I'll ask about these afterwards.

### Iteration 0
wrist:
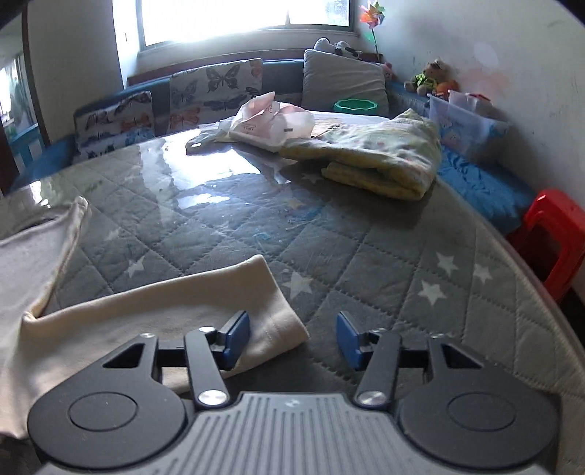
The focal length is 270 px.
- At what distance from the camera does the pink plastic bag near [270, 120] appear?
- 334mm

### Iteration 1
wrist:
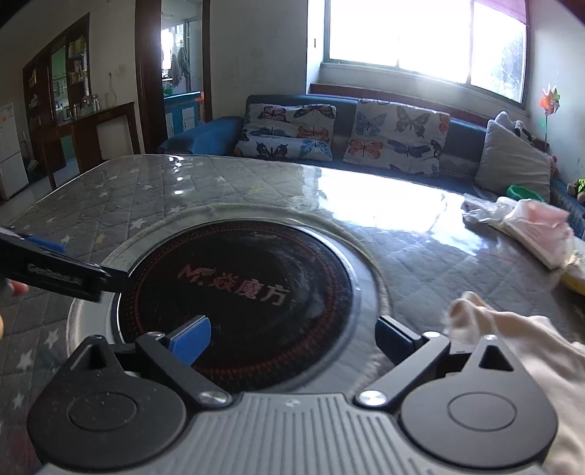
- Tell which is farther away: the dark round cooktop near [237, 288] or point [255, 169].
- Point [255, 169]
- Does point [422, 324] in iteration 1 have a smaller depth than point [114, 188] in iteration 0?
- Yes
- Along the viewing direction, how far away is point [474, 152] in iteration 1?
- 1386mm
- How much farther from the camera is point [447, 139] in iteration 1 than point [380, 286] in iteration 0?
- 1221mm
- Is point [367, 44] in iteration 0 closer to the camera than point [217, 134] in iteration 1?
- No
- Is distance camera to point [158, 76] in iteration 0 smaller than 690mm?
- No
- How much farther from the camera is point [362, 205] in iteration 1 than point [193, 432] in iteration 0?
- 331mm
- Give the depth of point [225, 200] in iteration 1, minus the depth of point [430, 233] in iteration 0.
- 153mm
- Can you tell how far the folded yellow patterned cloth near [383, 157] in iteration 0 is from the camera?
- 253mm
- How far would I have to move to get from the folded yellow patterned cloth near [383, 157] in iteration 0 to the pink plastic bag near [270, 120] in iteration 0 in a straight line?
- 167mm
